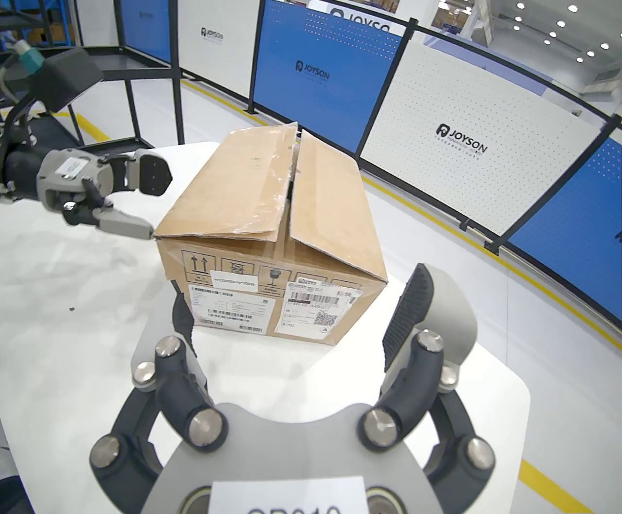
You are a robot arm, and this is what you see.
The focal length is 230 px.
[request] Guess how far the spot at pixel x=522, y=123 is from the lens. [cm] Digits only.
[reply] 157.0
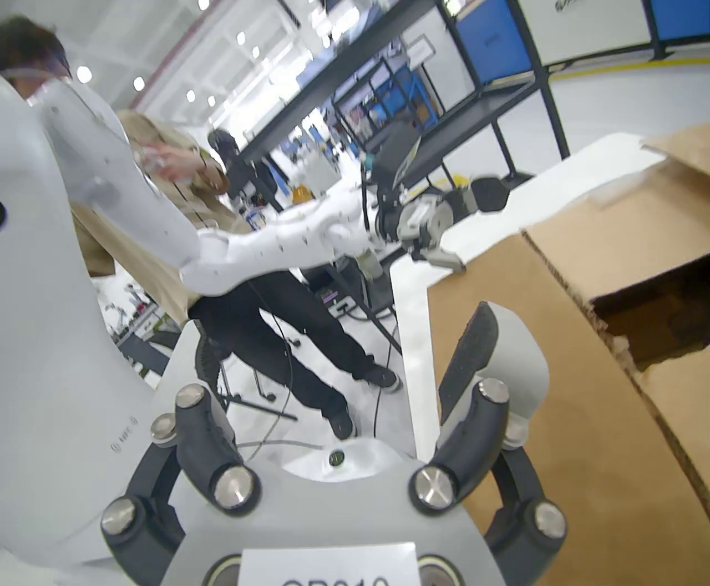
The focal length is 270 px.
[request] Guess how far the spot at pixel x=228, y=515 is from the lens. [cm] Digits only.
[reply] 5.2
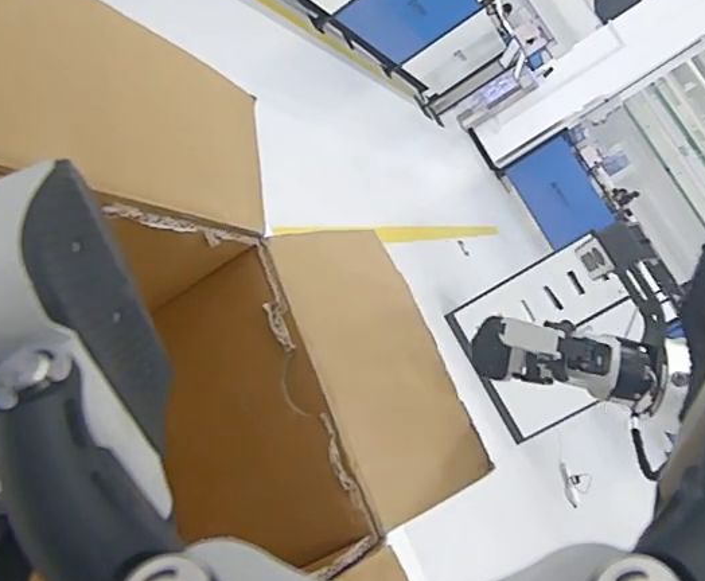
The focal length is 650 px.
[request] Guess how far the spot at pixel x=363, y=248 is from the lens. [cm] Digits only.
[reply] 60.9
